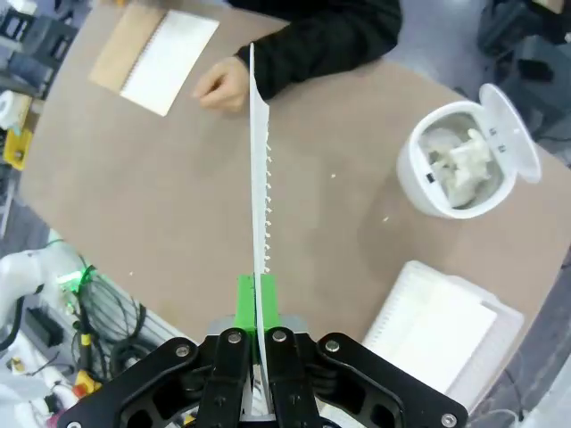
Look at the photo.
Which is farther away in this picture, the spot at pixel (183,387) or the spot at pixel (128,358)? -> That's the spot at pixel (128,358).
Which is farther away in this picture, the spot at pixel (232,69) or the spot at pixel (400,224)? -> That's the spot at pixel (400,224).
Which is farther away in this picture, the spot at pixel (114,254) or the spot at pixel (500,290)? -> That's the spot at pixel (114,254).
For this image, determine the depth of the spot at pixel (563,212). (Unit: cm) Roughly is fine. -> Its depth is about 41 cm.
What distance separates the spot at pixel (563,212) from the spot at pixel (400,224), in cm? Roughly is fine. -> Approximately 31 cm.
